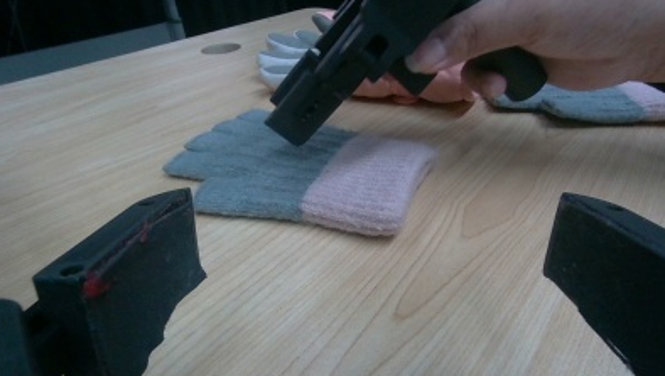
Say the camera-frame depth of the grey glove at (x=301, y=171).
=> I'd estimate 8.5 in.
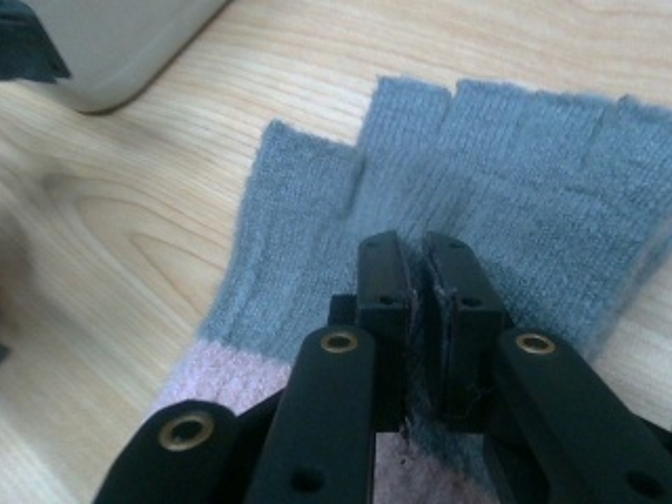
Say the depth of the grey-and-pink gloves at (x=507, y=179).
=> I'd estimate 4.1 in.
